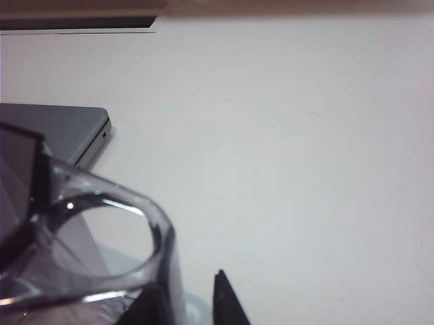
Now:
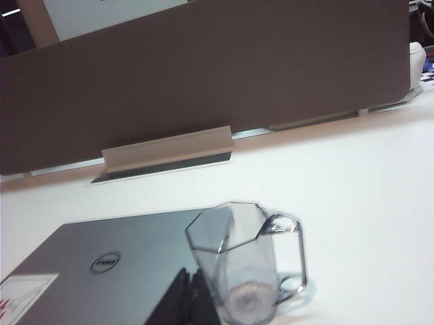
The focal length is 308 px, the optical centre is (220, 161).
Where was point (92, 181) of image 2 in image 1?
out of view
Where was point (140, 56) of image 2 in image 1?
out of view
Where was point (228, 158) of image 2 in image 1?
[148, 25]
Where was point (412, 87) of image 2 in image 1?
out of view
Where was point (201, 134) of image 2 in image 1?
out of view
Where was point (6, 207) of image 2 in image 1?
out of view
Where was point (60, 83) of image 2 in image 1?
out of view
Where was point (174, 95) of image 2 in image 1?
out of view
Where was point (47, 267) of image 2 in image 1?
out of view
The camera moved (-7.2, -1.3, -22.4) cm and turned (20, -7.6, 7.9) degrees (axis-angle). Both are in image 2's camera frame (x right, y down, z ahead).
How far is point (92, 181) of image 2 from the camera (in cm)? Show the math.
In image 1: out of view, so can't triangulate
Depth by eye ≈ 80.7 cm
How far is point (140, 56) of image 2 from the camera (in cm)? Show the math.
In image 1: out of view, so can't triangulate
Depth by eye ≈ 73.6 cm
